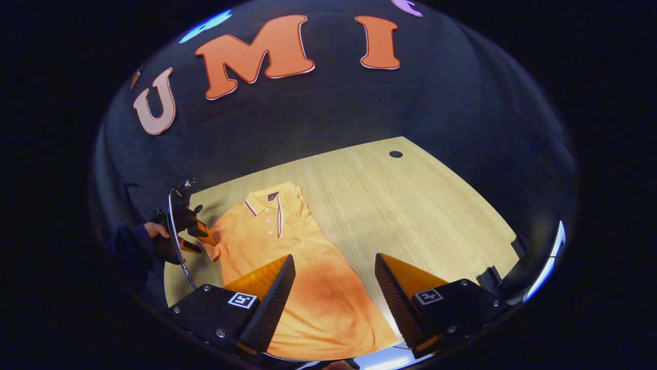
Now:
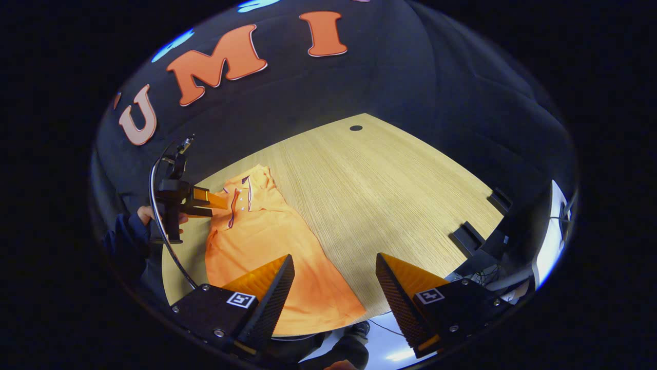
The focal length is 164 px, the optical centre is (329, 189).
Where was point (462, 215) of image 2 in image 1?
[490, 259]
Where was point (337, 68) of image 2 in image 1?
[387, 84]
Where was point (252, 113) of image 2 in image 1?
[288, 120]
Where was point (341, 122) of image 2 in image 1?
[379, 144]
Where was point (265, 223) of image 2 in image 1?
[299, 256]
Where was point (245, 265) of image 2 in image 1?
hidden
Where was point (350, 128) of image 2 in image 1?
[389, 154]
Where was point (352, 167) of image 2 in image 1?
[396, 202]
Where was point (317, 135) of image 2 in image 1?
[355, 156]
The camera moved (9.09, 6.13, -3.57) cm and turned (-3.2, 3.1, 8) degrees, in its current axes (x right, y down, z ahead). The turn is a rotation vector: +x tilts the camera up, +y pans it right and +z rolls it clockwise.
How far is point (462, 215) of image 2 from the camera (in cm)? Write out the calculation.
In image 1: (490, 259)
Lens distortion: too large to triangulate
Depth ≈ 25.7 cm
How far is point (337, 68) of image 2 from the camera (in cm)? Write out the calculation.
In image 1: (387, 84)
Lens distortion: too large to triangulate
Depth ≈ 49.2 cm
